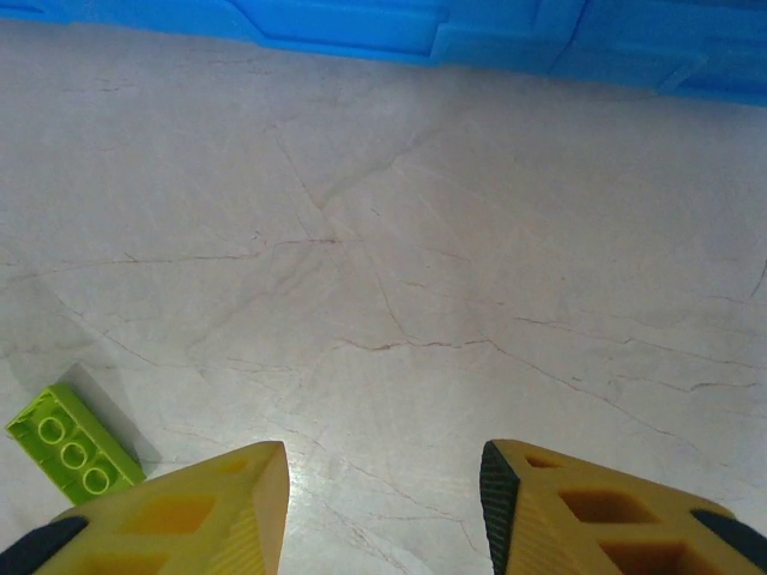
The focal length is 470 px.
Seen from the wrist camera, the green brick seen at column 56, row 430 is offset from the fingertips by 158 mm left.
The along-axis distance from the fingertips to the green brick seen at column 56, row 430 works out to 104 mm.
